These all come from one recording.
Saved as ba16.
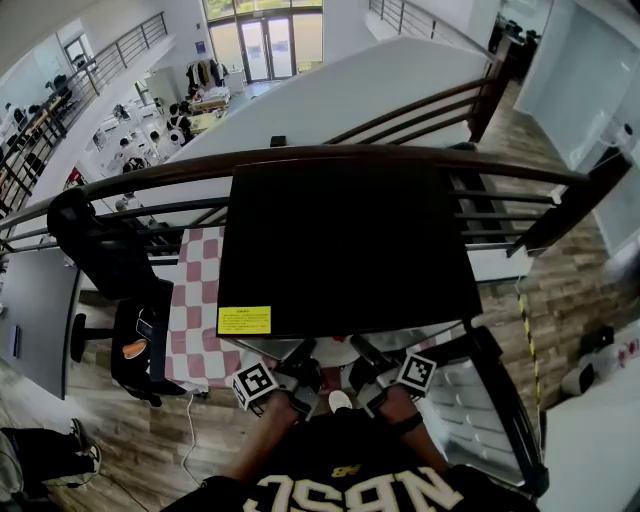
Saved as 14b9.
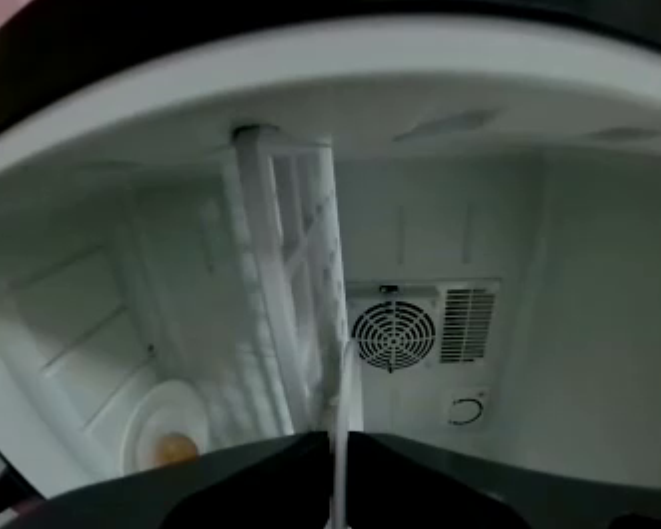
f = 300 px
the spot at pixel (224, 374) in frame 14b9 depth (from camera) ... 12.8 inches
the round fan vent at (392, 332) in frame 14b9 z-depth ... 10.6 inches
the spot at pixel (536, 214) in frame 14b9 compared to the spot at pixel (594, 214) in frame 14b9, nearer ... the spot at pixel (594, 214) in frame 14b9
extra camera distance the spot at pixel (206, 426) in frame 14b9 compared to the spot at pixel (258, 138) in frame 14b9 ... 10.0 inches
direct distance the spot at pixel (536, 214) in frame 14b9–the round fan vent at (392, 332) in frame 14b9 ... 6.5 inches
